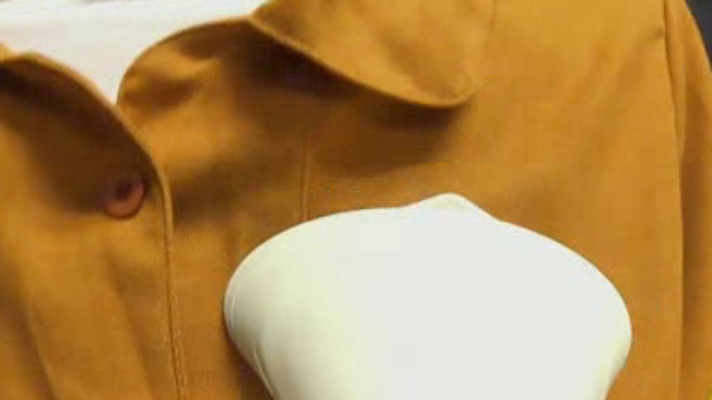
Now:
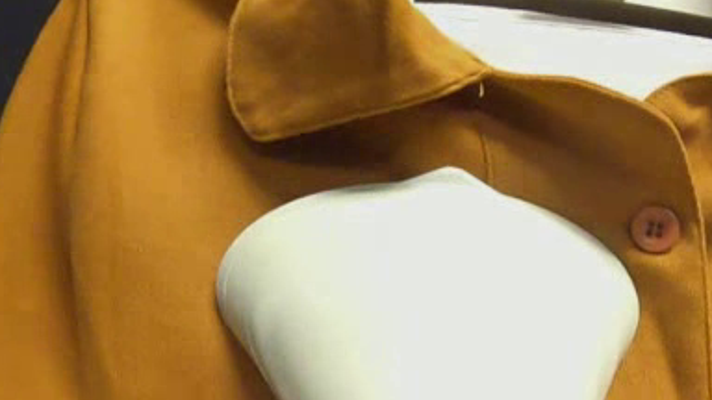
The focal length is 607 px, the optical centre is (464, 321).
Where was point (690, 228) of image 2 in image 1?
[153, 190]
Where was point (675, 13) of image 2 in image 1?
out of view
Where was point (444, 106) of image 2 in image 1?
out of view
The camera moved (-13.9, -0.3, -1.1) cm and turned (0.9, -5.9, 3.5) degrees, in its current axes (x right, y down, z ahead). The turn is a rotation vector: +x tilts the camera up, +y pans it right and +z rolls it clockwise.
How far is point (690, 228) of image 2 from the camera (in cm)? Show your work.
In image 1: (153, 190)
Lens distortion: too large to triangulate
Depth ~ 16.7 cm
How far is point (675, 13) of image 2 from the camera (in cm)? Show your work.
In image 1: out of view, so can't triangulate
Depth ~ 18.5 cm
